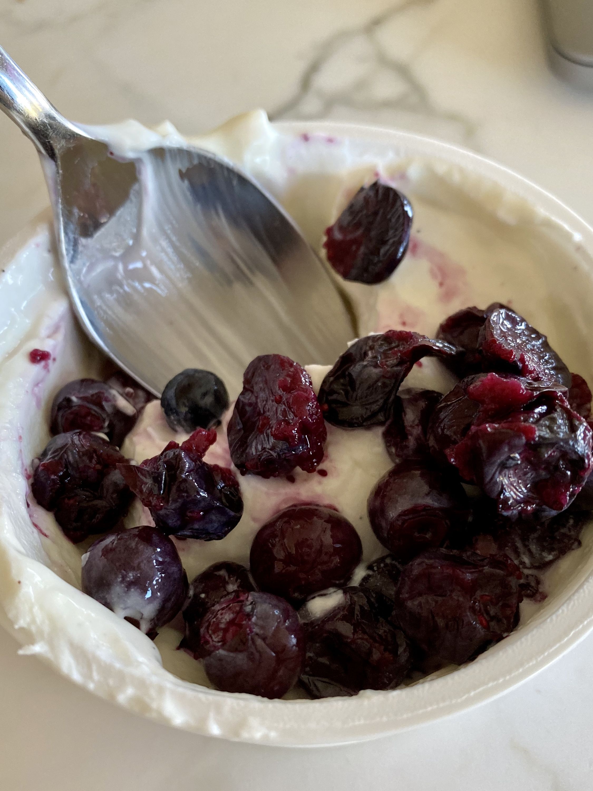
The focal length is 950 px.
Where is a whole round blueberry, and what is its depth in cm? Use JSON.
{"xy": [304, 552], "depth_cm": 11.4}
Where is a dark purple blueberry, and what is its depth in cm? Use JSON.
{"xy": [501, 345], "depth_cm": 11.7}
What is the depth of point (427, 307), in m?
0.141
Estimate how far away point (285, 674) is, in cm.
10.6
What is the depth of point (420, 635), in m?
0.109
